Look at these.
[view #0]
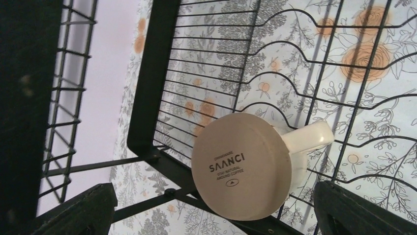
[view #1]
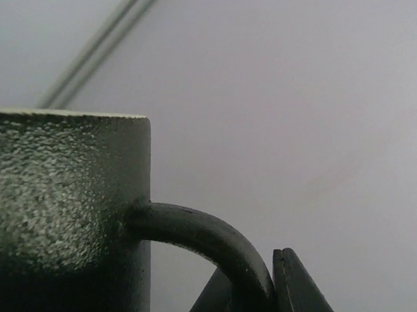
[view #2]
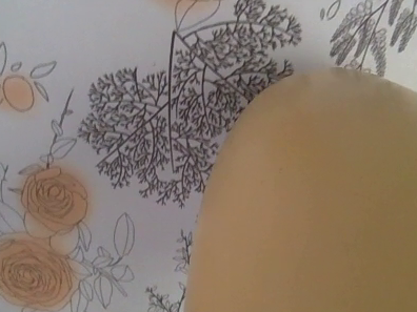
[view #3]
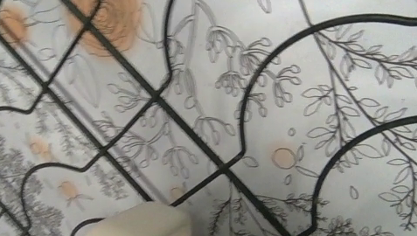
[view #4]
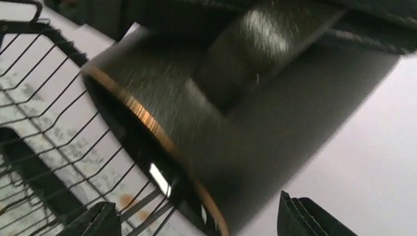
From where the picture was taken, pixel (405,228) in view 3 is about 144 mm away.
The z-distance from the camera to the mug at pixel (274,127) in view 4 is 103 mm.
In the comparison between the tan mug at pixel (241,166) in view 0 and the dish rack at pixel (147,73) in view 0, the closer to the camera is the tan mug.
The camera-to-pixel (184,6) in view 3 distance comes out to 144 mm.
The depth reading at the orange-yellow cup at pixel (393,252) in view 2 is 68 mm.
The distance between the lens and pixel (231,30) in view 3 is 141 mm.
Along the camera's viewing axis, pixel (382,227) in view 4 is 465 mm out.
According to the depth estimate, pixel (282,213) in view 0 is 252 mm from the camera.
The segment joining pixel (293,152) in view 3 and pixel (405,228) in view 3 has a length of 48 mm.
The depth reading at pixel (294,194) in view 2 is 84 mm.
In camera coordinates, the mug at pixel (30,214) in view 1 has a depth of 57 mm.
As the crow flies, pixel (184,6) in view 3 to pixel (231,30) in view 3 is 21 mm.
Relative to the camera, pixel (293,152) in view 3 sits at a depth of 149 mm.
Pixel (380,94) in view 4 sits 429 mm from the camera.
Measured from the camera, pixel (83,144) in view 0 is 452 mm away.
